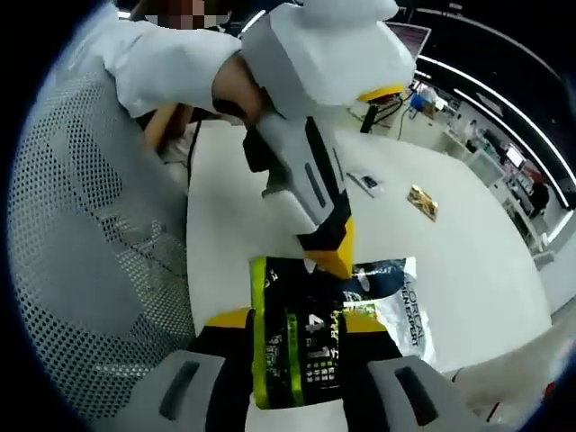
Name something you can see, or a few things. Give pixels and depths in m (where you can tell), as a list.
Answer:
- grey mesh chair [90, 252]
- pouch [310, 346]: 0.113 m

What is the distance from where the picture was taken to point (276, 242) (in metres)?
0.17

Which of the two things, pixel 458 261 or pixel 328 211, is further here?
pixel 458 261

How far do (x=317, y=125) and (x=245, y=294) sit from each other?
132 millimetres

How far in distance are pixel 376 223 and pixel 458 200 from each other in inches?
12.87

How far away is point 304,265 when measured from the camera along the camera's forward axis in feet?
0.51

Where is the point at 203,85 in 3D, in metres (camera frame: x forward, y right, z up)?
(0.078, -0.056, 0.082)

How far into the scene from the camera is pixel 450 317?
14.4 cm

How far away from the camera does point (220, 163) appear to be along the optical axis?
229 millimetres

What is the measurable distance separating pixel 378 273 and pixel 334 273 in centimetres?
5.3

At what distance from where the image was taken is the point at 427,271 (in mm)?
180

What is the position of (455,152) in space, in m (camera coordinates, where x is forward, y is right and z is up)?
(1.594, 1.888, 0.876)

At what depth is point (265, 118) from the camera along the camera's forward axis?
0.249 feet

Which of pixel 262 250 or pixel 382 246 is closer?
pixel 262 250

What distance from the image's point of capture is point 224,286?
5.21 inches

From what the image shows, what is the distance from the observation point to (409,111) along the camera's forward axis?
203.7 centimetres

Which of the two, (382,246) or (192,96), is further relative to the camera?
(382,246)

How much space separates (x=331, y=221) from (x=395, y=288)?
4.05 inches
